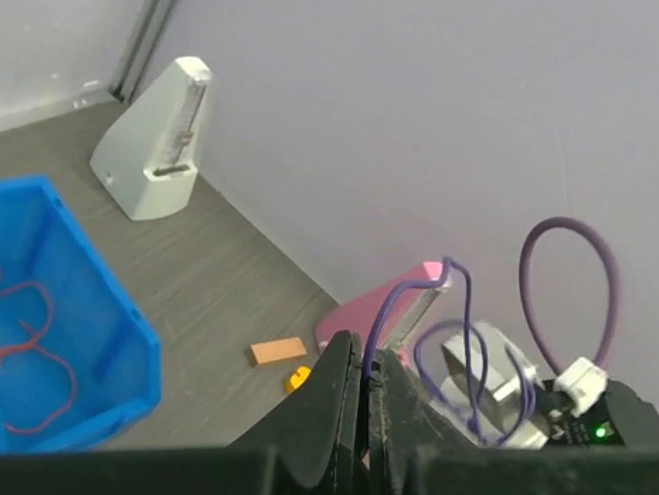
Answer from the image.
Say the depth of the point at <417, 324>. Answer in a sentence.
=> That's 0.734 m.
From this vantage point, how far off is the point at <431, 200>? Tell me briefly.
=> Maybe 0.822 m.
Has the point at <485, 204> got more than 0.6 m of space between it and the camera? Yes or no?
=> yes
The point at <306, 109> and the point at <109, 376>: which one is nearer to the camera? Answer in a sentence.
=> The point at <109, 376> is in front.
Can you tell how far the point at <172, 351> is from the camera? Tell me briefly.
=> About 0.694 m.
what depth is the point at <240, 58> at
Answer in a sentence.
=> The point at <240, 58> sits about 0.865 m away.
